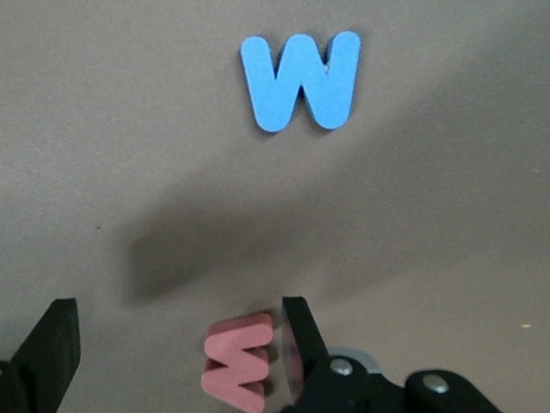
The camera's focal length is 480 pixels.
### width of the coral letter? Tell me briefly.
About 23 millimeters, judging by the image.

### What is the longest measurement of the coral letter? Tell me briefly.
It measures roughly 34 millimeters.

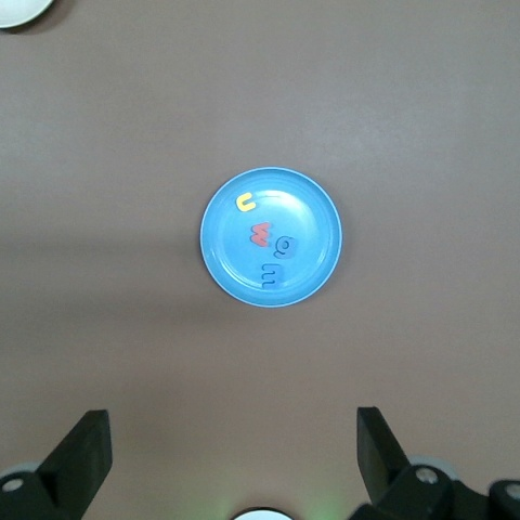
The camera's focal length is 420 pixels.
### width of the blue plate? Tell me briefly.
About 198 millimeters, judging by the image.

